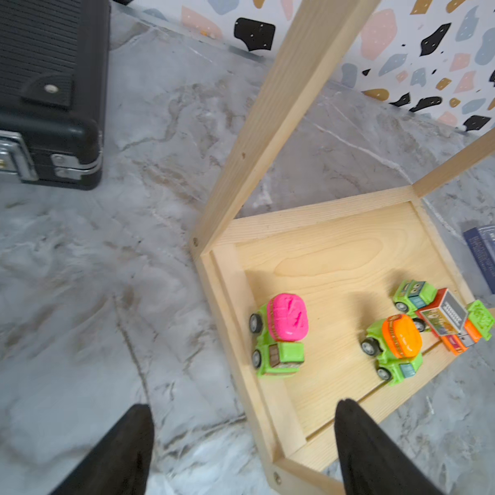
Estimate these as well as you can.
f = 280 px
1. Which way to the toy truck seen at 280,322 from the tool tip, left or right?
right
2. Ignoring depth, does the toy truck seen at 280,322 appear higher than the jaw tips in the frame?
yes
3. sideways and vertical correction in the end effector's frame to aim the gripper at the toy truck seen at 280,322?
right 2.3 centimeters; down 2.7 centimeters
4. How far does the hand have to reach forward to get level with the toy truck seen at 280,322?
7.9 centimeters
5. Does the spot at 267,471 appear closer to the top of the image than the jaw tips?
no
